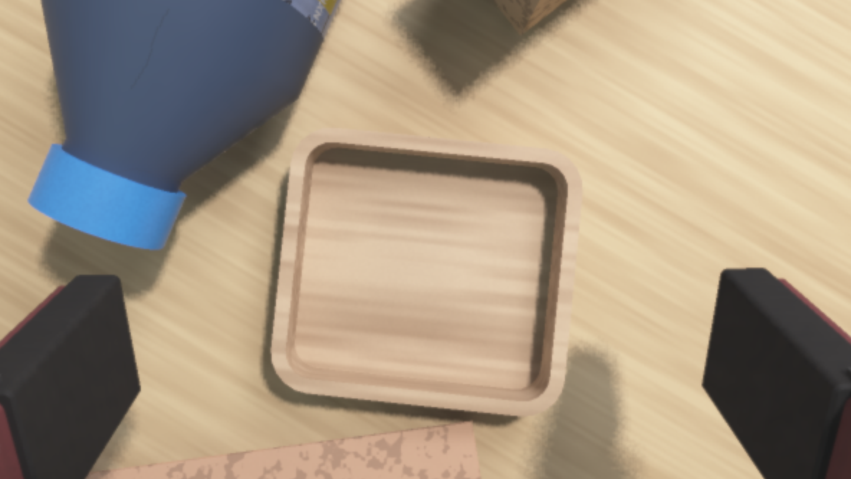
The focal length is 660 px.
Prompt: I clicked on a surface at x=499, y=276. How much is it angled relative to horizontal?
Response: 0 deg.

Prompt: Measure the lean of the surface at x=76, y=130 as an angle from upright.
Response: 51 deg.

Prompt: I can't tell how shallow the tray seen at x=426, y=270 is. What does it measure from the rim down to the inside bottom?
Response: 12 millimetres.

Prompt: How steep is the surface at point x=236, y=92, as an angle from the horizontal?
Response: 61 deg.

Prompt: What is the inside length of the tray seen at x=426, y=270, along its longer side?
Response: 65 millimetres.

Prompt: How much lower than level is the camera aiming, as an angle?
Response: 88 deg.

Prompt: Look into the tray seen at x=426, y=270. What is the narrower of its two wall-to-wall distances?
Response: 58 millimetres.

